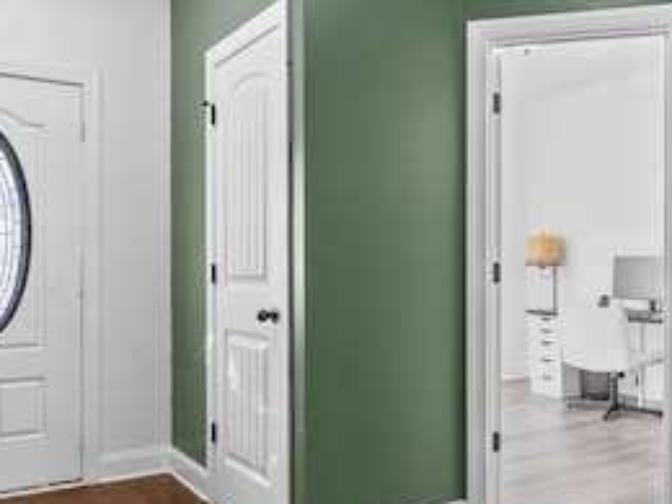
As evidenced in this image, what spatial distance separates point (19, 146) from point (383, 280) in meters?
2.00

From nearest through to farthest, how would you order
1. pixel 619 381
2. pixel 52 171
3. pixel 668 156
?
pixel 668 156
pixel 52 171
pixel 619 381

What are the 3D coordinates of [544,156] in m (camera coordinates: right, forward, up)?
(1.91, 6.72, 0.87)

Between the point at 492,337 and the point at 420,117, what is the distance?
949 millimetres

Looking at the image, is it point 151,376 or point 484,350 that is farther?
point 151,376

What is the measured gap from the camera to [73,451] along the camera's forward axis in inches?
152

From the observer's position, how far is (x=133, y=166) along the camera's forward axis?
4049mm

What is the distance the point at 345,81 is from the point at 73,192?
1.72 m

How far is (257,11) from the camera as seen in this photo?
10.3 feet

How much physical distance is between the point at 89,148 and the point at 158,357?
1.14m

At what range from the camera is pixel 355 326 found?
2.86 meters

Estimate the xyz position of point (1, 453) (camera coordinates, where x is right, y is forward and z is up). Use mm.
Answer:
(-1562, 3704, -956)

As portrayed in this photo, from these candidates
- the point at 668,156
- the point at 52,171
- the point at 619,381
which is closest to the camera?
the point at 668,156

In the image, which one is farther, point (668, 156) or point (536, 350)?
point (536, 350)

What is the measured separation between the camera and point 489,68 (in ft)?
10.1

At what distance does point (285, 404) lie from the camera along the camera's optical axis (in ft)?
9.36

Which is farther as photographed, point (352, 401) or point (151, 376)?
point (151, 376)

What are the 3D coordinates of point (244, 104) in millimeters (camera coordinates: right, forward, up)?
(-374, 3246, 622)

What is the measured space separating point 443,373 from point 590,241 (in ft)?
12.1

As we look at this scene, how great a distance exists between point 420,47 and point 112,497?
2.52m

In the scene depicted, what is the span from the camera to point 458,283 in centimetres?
308

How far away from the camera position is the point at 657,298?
18.1 ft

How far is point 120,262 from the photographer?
401 centimetres
